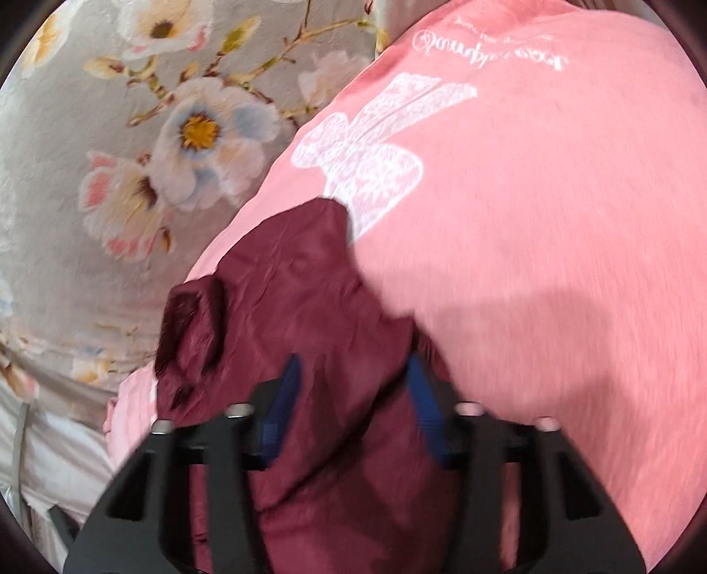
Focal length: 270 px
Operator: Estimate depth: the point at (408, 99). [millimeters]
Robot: About 271 mm.
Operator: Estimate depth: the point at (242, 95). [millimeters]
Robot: About 313 mm.
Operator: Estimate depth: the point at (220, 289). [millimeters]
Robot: About 282 mm.
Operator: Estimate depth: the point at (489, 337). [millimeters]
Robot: About 125 mm.
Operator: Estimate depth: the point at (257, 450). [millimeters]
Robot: About 66 mm.
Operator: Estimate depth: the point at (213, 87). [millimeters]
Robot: About 281 mm.
